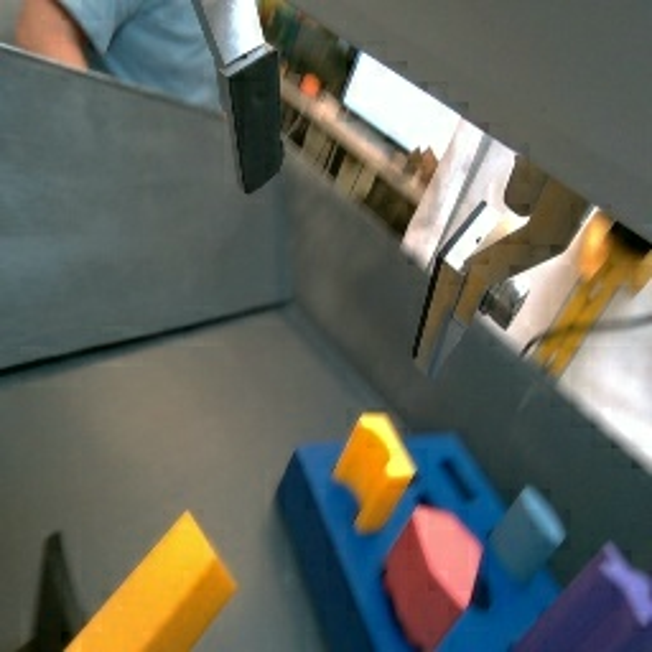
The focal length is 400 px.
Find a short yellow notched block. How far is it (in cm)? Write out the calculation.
Position in the image: (375, 462)
Edge pixels: (342, 457), (404, 488)
Size in the image = sqrt((404 - 342)**2 + (488 - 457)**2) = 69 px
True size ~ 5.6 cm
Depth = focal length * true size / size in the image = 400 * 5.6 / 69 = 32.5 cm
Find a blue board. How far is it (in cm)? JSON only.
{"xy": [342, 569], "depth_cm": 28.7}
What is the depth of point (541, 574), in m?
0.384
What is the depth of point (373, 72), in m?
2.090
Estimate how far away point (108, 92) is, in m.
0.415
